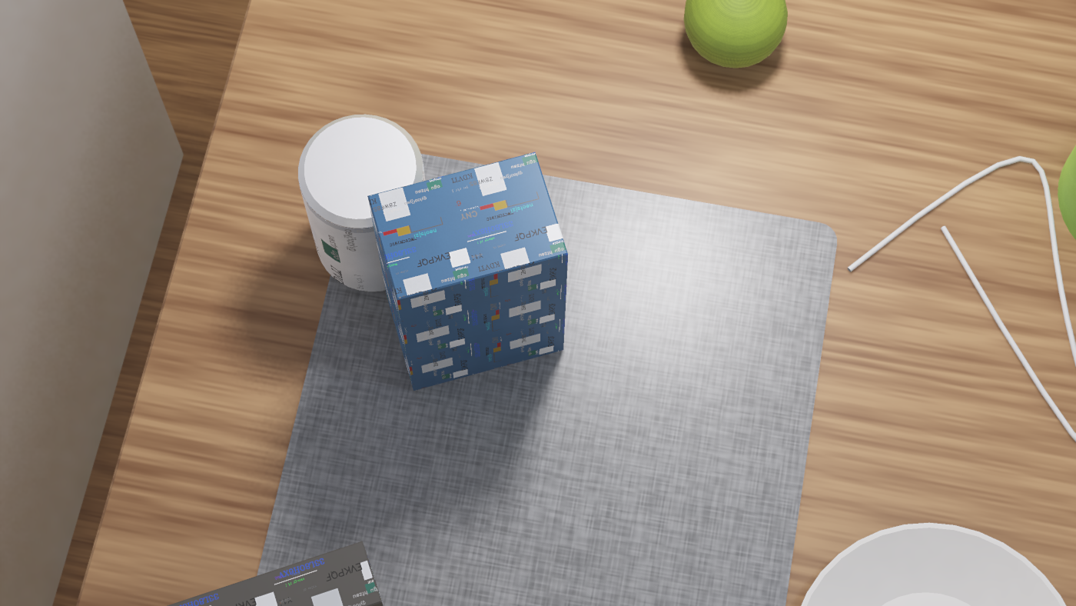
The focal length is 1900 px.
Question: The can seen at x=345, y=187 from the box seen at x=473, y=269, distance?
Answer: 0.4 feet

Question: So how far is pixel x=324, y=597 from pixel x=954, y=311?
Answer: 1.4 feet

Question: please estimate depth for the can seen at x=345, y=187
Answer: 3.7 feet

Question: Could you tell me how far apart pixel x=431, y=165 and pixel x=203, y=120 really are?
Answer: 2.9 feet

